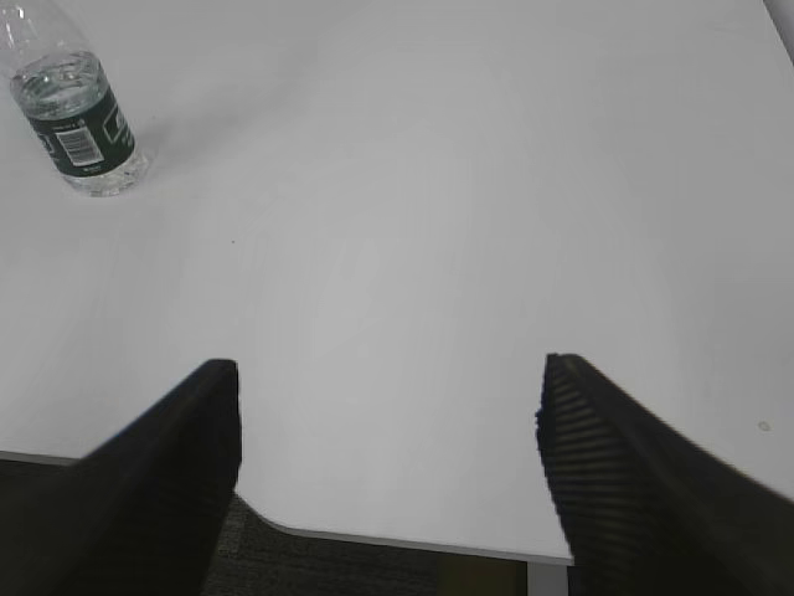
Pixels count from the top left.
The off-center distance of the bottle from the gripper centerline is 21 centimetres to the left.
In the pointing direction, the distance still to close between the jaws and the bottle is 33 centimetres.
